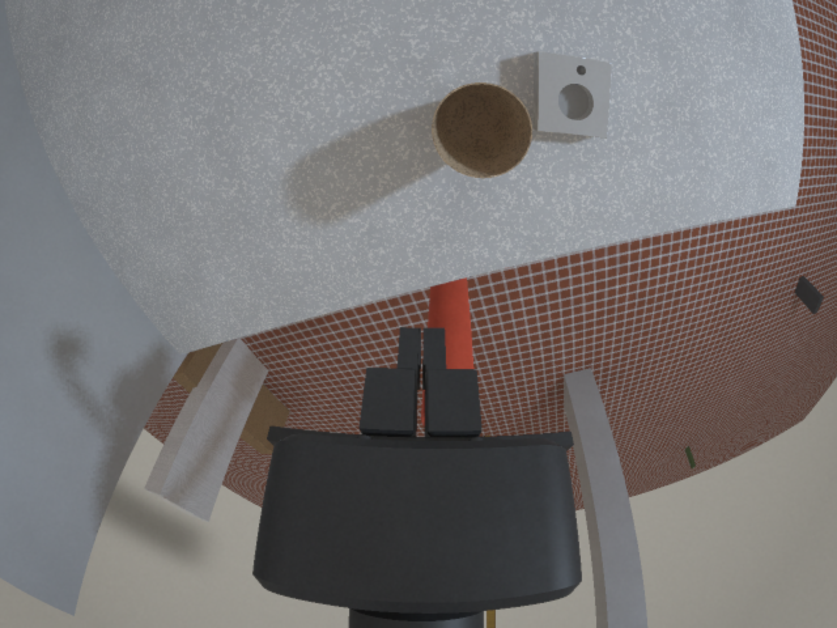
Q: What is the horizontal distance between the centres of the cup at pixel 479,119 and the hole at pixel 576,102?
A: 0.089 m
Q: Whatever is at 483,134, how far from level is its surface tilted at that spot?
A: 0°
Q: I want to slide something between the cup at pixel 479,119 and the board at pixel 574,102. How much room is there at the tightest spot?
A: 0.023 m
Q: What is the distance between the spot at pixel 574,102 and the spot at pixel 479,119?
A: 0.087 m
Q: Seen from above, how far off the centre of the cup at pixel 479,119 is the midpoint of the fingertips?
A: 0.079 m
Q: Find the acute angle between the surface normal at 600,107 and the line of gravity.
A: 1°
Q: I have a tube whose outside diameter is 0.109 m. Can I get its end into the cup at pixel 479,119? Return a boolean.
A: False
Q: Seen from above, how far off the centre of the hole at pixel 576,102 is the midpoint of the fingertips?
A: 0.154 m
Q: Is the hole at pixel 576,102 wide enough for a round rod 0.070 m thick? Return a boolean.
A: False
